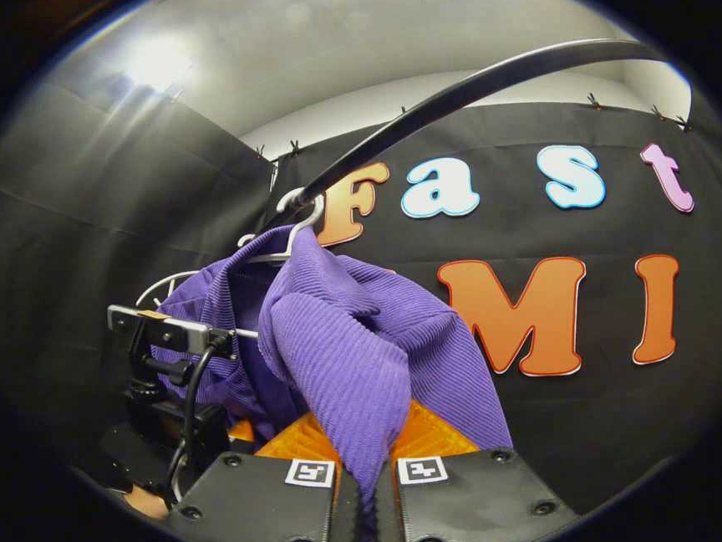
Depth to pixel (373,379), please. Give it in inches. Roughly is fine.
4
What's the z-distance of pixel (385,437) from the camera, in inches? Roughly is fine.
3
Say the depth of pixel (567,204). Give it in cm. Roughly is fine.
54
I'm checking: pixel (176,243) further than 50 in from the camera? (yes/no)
No
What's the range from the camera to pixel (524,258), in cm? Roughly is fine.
58
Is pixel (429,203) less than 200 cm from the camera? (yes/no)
Yes
